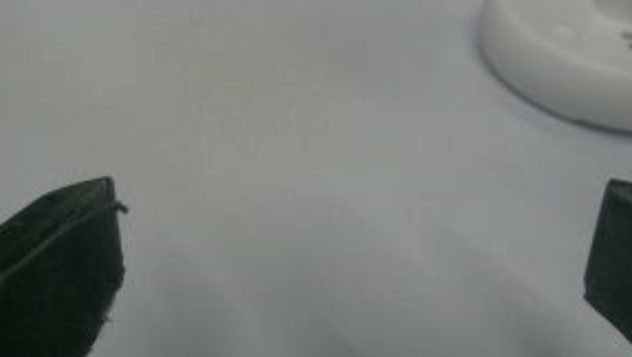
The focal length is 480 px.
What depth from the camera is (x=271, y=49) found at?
0.788 ft

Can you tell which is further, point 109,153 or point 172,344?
point 109,153

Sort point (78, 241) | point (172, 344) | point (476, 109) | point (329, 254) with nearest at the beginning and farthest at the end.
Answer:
point (78, 241)
point (172, 344)
point (329, 254)
point (476, 109)

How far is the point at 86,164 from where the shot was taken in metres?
0.18

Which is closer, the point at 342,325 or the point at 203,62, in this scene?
the point at 342,325

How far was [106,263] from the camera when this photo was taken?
80 millimetres

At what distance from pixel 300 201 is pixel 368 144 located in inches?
1.64

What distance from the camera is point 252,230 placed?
6.44 inches

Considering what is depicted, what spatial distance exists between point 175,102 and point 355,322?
0.12 meters

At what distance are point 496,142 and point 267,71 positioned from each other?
10.8 cm

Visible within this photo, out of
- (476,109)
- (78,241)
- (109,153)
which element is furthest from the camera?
(476,109)

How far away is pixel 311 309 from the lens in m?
0.14

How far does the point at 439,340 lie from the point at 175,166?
0.365ft

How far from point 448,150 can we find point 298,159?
6.1 cm

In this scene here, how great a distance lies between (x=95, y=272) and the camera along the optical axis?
0.08 m

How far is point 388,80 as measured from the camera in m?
0.23

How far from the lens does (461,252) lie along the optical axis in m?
0.16

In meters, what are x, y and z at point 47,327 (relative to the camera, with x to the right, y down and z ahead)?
(-0.037, 0.020, 0.065)

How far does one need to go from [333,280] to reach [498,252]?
5.8cm

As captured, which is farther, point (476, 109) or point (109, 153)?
point (476, 109)

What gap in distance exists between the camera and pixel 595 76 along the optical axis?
194mm

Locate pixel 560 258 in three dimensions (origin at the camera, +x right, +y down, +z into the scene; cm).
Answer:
(8.2, 2.7, 16.3)

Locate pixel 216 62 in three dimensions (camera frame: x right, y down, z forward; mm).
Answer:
(-48, -56, 230)
